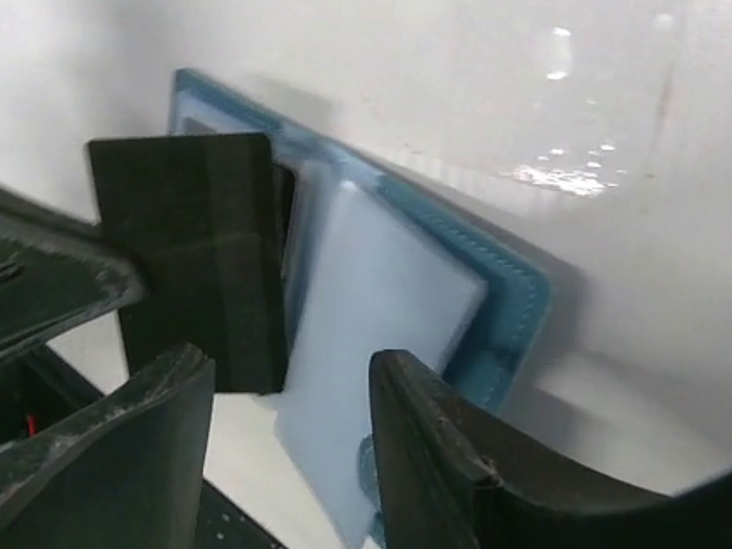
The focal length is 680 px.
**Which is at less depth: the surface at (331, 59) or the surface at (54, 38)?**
That's the surface at (331, 59).

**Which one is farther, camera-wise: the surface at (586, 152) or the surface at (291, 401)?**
The surface at (291, 401), I'd say.

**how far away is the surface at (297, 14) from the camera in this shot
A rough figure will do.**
About 19 cm from the camera.

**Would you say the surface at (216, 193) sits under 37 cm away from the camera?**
Yes

